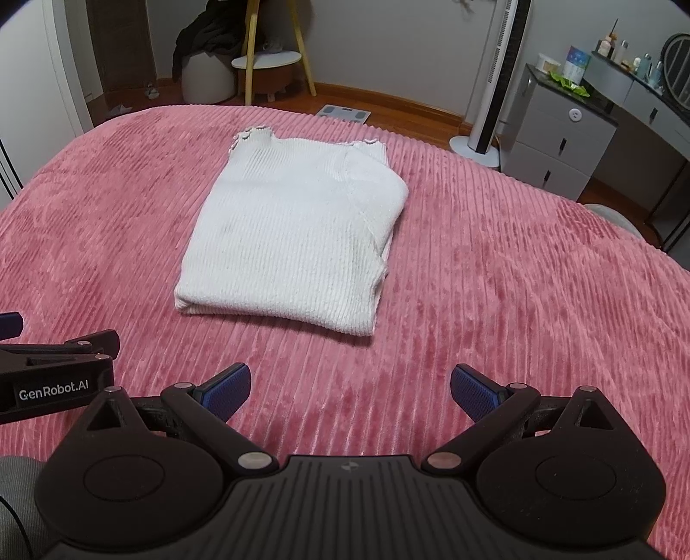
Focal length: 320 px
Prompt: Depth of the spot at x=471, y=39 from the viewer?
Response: 115.7 cm

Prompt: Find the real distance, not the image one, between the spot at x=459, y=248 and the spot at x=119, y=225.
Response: 43.1 cm

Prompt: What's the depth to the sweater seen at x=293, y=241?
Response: 28.3 cm

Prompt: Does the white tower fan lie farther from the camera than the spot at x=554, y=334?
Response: Yes

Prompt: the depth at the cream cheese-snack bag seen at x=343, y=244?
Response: The camera can't see the cream cheese-snack bag from here.

